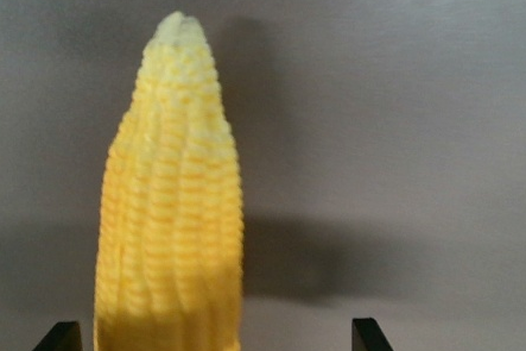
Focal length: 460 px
What translation, sideways and vertical only, points the jaws at the corn located at (x=170, y=242)?
A) left 0.4 inches, down 1.6 inches
B) left 0.4 inches, up 1.6 inches
Answer: B
